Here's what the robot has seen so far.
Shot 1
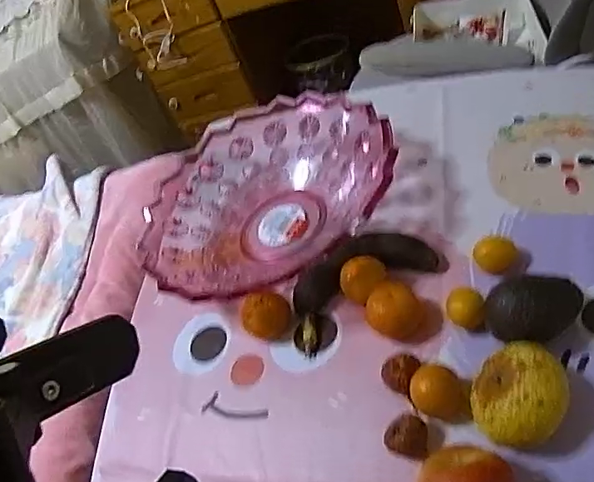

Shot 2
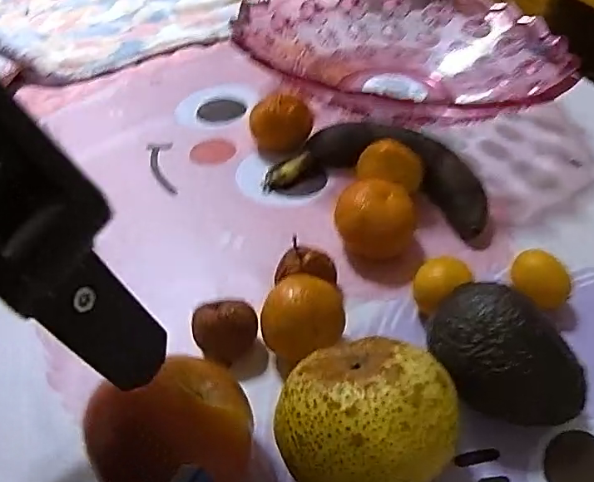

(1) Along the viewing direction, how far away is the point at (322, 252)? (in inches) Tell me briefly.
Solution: The point at (322, 252) sits about 10.6in away.
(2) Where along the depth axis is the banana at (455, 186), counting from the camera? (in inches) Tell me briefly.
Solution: 11.9in, roughly.
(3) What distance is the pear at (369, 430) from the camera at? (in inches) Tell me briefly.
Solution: Roughly 6.4in.
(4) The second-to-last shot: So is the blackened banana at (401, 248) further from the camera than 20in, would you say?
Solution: no
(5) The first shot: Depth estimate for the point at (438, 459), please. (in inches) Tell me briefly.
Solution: Depth: 11.4in.
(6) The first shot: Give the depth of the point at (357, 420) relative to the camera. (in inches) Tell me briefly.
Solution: It's about 14.8in away.
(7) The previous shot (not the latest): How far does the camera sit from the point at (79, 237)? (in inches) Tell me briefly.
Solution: That's 37.1in.
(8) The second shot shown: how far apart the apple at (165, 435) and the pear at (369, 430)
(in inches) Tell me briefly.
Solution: About 2.8in.
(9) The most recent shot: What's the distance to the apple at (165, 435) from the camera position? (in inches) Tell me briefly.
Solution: It's 6.4in away.
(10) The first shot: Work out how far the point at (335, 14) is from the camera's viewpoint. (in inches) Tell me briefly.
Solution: Its depth is about 67.4in.
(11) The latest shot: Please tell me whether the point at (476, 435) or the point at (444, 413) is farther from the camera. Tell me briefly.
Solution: The point at (476, 435) lies farther out.
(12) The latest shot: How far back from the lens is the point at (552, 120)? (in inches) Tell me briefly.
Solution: I'd estimate 16.2in.
